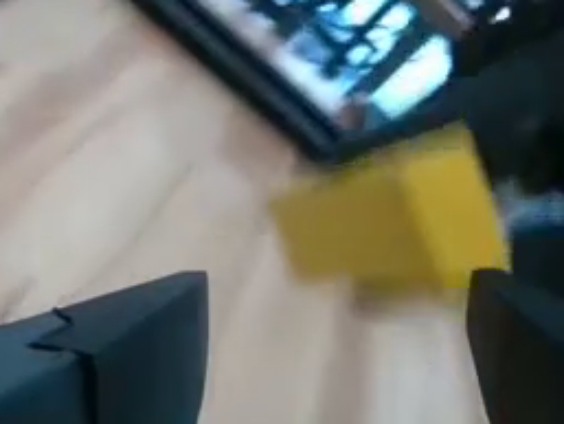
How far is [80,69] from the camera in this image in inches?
19.13

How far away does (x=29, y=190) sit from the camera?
381mm

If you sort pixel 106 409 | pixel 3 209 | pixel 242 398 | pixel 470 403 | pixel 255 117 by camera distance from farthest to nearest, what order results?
pixel 255 117 → pixel 470 403 → pixel 242 398 → pixel 3 209 → pixel 106 409

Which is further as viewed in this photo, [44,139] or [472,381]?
[472,381]

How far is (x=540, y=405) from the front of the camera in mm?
84

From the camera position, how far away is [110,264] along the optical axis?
15.29 inches

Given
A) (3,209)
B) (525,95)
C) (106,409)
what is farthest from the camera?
(3,209)

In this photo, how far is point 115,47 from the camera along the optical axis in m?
0.538

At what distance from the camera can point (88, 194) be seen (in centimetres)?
41.2

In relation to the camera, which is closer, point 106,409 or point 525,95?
point 106,409

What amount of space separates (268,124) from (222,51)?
7.7cm

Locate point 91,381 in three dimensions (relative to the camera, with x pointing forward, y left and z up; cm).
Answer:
(6.8, 1.8, -1.6)

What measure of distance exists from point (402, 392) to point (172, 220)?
0.203m

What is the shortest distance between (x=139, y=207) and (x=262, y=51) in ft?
1.059

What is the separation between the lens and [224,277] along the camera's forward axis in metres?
0.450

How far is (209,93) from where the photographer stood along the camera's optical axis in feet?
1.952

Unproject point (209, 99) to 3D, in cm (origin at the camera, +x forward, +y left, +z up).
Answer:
(58.6, 6.0, 9.3)

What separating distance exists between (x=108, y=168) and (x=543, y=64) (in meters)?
0.323

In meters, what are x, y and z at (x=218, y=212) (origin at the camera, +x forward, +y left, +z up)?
(0.489, 0.044, 0.000)

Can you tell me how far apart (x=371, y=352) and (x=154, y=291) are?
0.430 metres

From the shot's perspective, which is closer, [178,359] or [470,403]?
[178,359]

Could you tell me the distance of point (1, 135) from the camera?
392 mm

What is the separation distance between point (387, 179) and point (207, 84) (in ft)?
1.564
